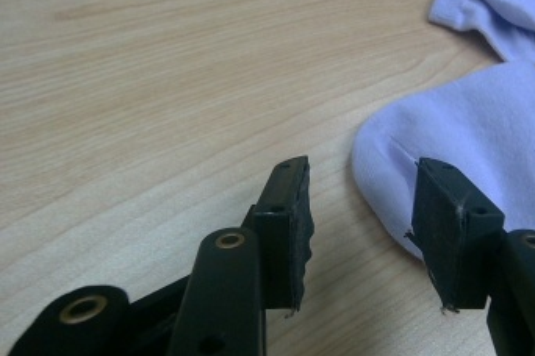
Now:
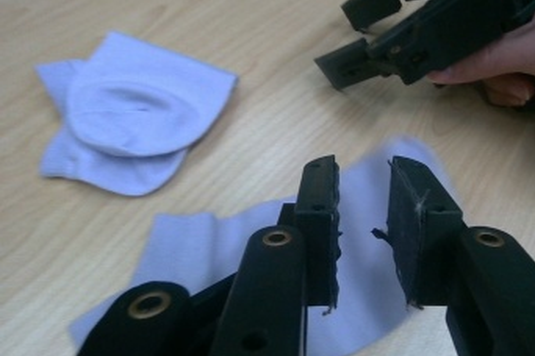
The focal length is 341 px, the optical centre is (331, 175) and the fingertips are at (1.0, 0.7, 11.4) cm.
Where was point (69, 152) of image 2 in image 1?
[463, 4]
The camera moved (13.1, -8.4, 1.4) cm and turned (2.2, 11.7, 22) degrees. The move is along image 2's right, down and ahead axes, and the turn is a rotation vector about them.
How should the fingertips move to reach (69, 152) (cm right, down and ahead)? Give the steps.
In image 1: (463, 4)
Lens distortion: small
Without the rotation = (463, 4) rotated by (-2.2, -11.7, -22) degrees = (322, 4)
Shift in x = 322 - 69 = 253 px
Pixels from centre = 322 - 331 = -9 px
Depth = (focal length * move right - pixels from centre * move ahead) / shift = (341 * 13.1 - (-9) * 1.4) / 253 = (4467.1 - (-12.6)) / 253 = 4479.7 / 253 = 17.7 cm
Right of the camera ≈ -13.8 cm
Down from the camera ≈ -1.2 cm
Offset = (right, down, depth) - fingertips = (-13.8, -1.2, 17.7) - (1.0, 0.7, 11.4) = (-14.8, -1.9, 6.3) cm
Between the fingers? no
